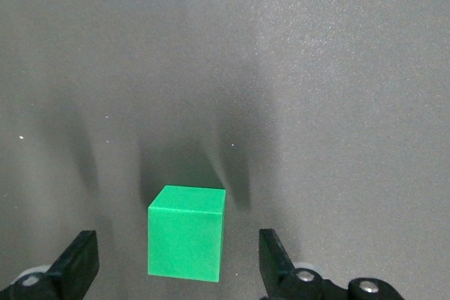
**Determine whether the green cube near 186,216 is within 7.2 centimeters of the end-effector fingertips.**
Yes

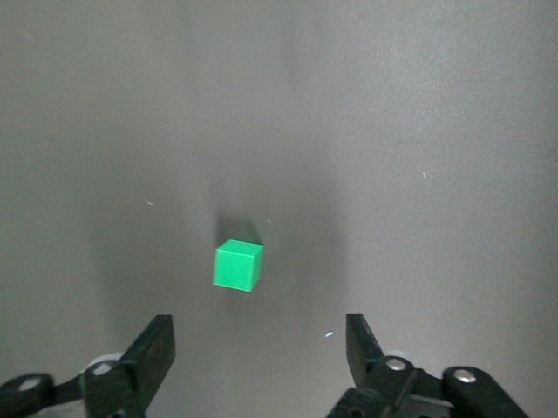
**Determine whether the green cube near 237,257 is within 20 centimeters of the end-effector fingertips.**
Yes

